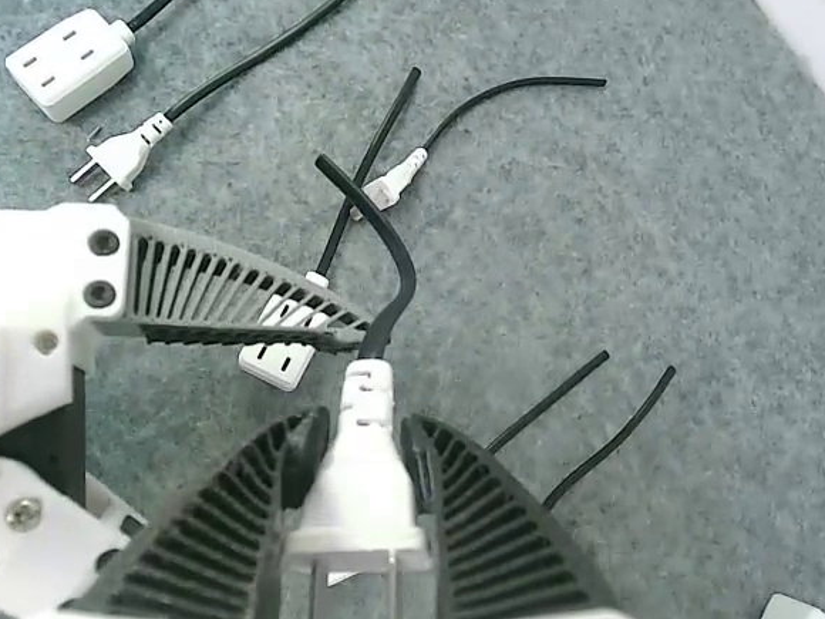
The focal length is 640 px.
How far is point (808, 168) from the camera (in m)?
0.388
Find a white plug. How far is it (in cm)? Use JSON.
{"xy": [74, 61], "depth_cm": 30.0}
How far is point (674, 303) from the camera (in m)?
0.350
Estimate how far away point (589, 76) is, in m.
0.371
